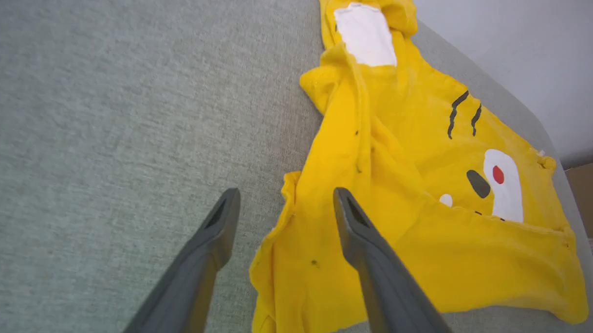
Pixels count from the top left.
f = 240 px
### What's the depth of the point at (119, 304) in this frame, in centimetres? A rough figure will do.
11 cm

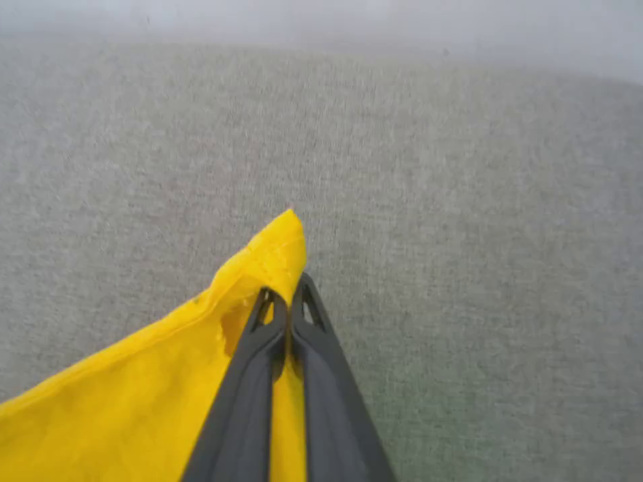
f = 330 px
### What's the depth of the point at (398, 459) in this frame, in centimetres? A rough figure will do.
12 cm

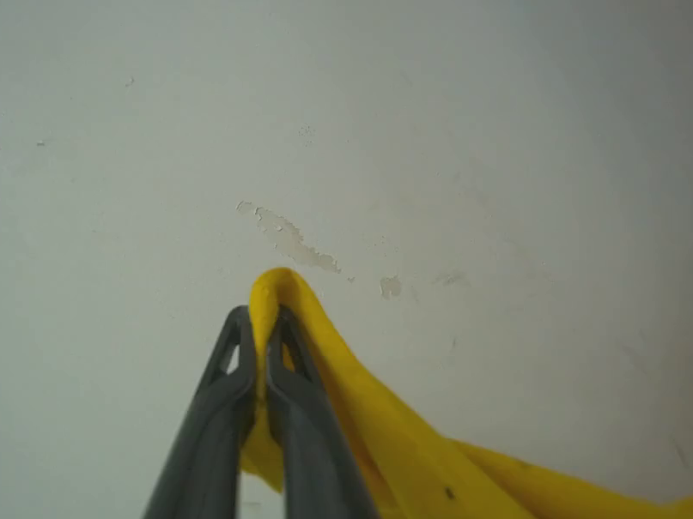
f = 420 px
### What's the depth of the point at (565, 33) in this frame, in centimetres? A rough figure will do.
37 cm

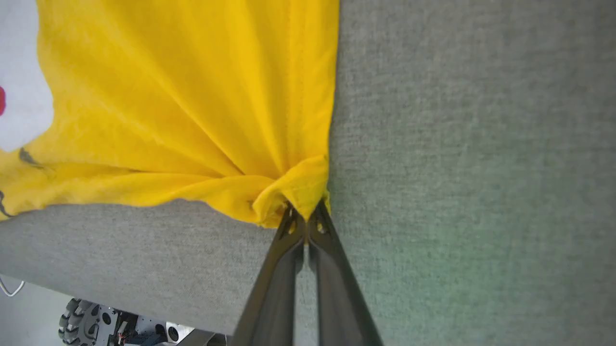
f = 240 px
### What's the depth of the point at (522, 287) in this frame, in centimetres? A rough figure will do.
9 cm

